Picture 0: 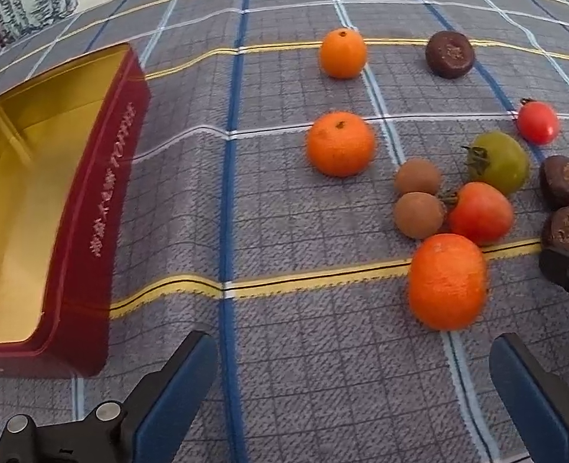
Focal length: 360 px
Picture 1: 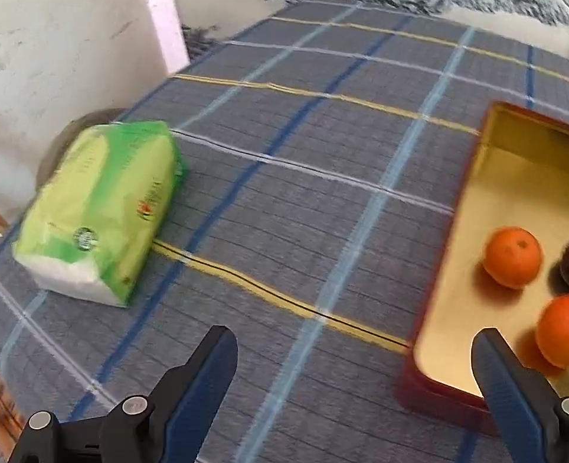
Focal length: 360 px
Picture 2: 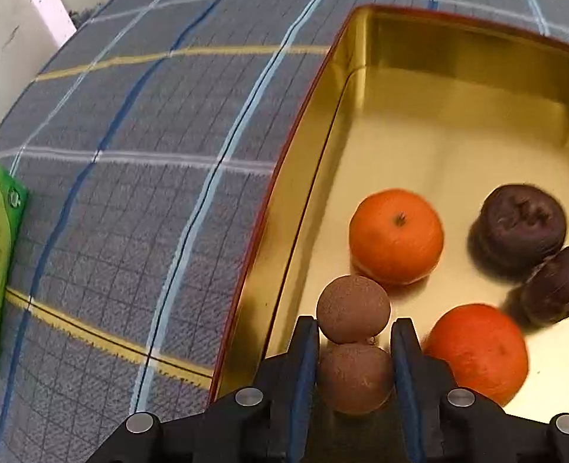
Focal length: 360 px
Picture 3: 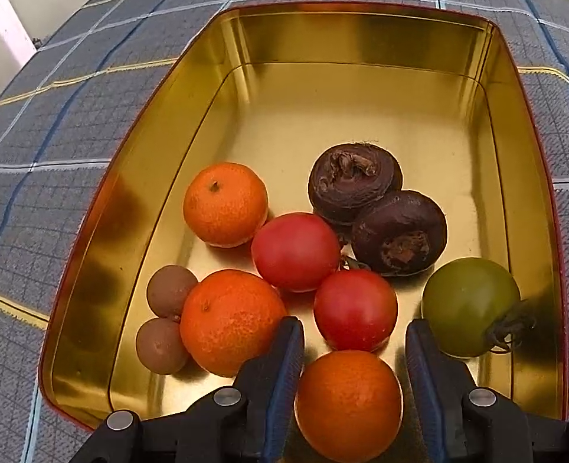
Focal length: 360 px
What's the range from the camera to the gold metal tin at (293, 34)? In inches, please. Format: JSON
{"estimate_in": 8.3}
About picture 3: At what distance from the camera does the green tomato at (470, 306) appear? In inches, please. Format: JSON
{"estimate_in": 4.2}
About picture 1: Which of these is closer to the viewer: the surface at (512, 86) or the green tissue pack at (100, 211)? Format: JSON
{"estimate": "green tissue pack at (100, 211)"}
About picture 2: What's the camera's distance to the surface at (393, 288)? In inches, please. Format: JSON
{"estimate_in": 5.9}
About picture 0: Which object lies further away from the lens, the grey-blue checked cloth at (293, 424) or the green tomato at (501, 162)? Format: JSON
{"estimate": "green tomato"}
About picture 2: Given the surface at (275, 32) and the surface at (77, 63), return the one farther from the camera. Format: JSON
{"estimate": "surface at (77, 63)"}
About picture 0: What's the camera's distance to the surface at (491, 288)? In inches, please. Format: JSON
{"estimate_in": 6.2}
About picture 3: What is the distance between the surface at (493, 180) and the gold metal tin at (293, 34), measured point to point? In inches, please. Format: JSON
{"estimate_in": 6.0}
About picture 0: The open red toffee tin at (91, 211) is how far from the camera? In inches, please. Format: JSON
{"estimate_in": 6.9}
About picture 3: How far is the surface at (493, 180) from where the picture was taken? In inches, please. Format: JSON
{"estimate_in": 6.5}
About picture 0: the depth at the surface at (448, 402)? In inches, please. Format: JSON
{"estimate_in": 5.3}
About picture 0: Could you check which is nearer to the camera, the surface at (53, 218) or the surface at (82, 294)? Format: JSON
{"estimate": "surface at (82, 294)"}
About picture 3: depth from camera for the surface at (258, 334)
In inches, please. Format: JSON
{"estimate_in": 4.7}
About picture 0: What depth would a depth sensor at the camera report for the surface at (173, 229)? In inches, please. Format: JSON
{"estimate_in": 7.3}
